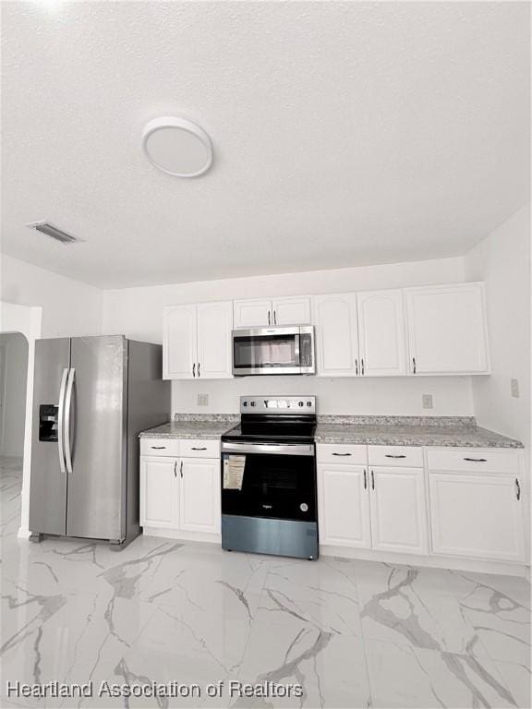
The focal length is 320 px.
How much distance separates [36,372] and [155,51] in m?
2.77

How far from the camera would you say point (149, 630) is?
5.75ft

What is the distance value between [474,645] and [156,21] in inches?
115

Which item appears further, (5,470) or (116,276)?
(5,470)

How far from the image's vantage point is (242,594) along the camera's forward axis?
80.8 inches

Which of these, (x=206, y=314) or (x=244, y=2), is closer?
(x=244, y=2)

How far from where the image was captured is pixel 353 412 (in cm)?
306

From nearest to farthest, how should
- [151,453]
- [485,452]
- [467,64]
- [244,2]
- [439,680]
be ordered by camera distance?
[244,2], [467,64], [439,680], [485,452], [151,453]

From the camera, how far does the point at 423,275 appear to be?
301 cm

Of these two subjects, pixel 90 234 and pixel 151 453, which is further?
pixel 151 453

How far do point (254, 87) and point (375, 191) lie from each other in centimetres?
97

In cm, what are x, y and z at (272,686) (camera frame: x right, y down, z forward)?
(3, 151, 145)

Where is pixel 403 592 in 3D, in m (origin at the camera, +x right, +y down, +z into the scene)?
(0.89, 1.54, 2.06)

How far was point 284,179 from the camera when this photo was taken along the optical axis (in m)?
1.70

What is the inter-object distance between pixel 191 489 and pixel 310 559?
1095 mm

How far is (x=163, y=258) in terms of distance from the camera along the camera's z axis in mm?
2816

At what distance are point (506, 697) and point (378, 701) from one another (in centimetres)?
56

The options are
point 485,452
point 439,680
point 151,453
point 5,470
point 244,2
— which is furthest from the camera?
point 5,470

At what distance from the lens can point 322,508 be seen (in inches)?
96.0

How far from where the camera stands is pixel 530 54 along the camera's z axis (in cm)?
106

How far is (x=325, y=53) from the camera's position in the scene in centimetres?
104

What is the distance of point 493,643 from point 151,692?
5.60 ft

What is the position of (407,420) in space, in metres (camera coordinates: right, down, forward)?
(1.31, 0.61, 2.94)
